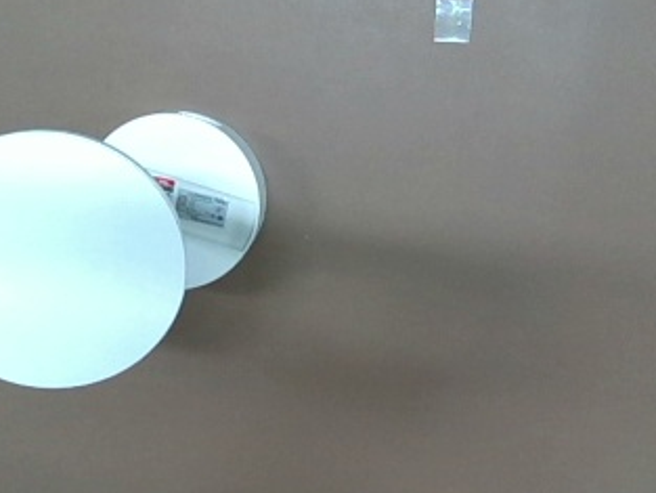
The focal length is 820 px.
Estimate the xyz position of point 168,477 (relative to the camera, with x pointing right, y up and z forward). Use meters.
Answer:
(-0.120, -0.173, 0.611)

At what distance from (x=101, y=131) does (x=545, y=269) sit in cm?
32.3

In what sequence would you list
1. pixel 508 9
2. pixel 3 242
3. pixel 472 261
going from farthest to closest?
1. pixel 472 261
2. pixel 508 9
3. pixel 3 242

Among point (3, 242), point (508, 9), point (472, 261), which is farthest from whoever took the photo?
point (472, 261)

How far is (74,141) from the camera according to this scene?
1.111 ft

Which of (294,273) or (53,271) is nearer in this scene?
(53,271)

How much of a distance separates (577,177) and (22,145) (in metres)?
0.371

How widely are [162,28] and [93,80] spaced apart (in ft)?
0.195

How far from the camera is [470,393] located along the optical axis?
0.591 meters

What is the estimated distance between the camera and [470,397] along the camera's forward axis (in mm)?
591

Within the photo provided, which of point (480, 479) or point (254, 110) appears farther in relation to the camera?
point (480, 479)

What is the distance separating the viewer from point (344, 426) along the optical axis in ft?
1.963

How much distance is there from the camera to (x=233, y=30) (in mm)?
544

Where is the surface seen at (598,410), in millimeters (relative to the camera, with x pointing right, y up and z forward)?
(198, -120, 590)

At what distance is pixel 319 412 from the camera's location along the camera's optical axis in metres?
0.597

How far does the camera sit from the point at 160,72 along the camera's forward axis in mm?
551

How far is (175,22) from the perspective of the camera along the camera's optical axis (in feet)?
1.785

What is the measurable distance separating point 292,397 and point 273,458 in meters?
0.051

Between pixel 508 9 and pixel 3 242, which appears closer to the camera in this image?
pixel 3 242

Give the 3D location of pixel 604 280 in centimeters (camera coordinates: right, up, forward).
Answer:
(19.6, -2.4, 57.1)

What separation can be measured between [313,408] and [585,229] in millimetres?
233

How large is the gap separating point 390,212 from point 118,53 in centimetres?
21.4

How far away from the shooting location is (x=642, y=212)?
1.841ft
